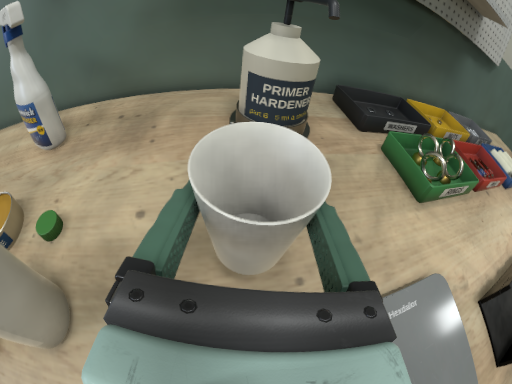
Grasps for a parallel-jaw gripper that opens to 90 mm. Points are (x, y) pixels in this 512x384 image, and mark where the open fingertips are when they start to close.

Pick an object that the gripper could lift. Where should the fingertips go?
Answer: [[38, 245], [65, 211]]

